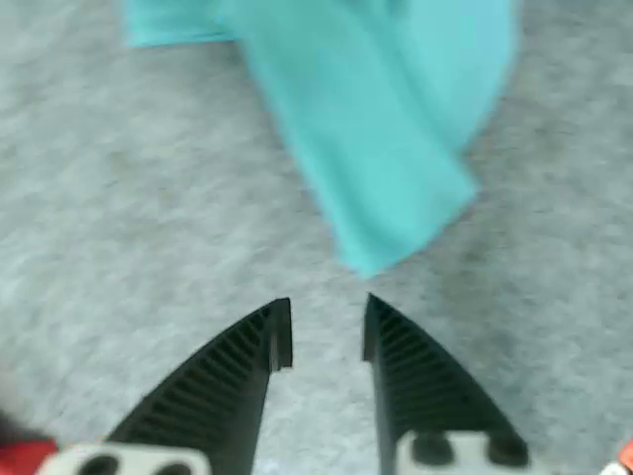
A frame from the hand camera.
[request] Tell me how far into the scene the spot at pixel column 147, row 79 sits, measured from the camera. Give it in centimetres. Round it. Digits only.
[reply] 20
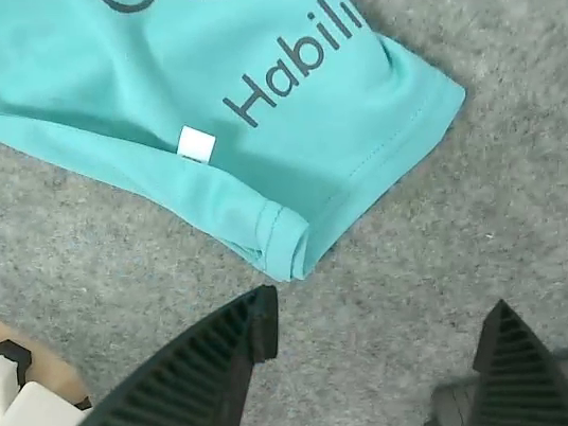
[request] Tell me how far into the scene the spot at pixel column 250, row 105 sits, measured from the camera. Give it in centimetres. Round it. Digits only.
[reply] 21
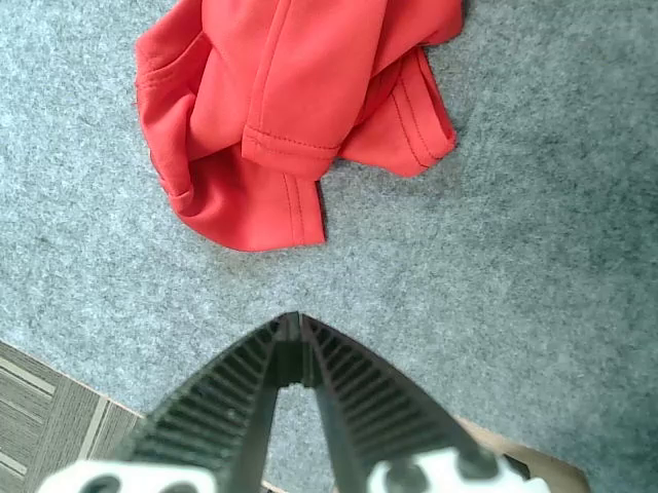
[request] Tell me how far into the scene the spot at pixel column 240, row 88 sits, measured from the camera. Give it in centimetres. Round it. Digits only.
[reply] 21
